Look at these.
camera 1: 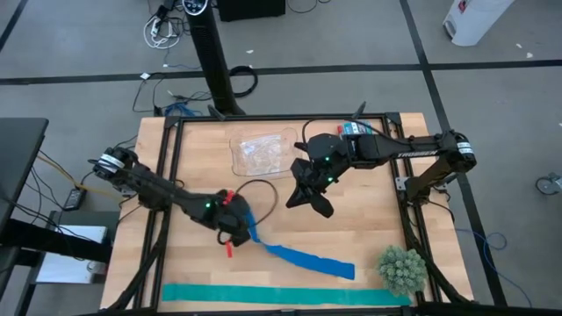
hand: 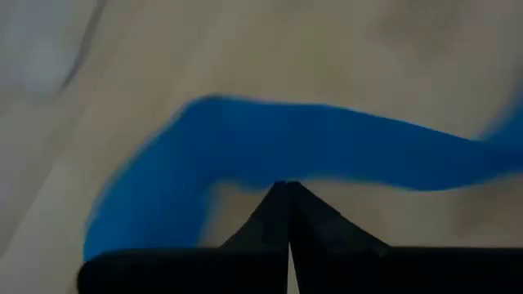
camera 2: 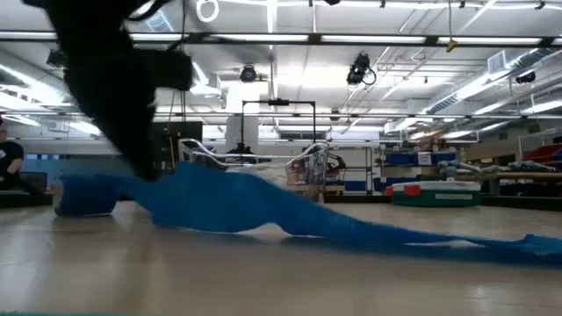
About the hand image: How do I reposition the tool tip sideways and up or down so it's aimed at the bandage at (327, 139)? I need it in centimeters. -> Right 2.8cm and up 0.8cm
